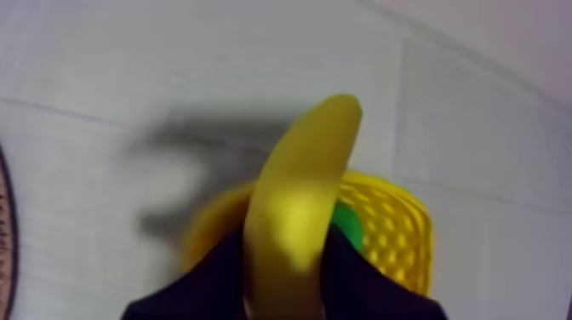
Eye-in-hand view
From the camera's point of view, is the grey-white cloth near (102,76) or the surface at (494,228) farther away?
surface at (494,228)

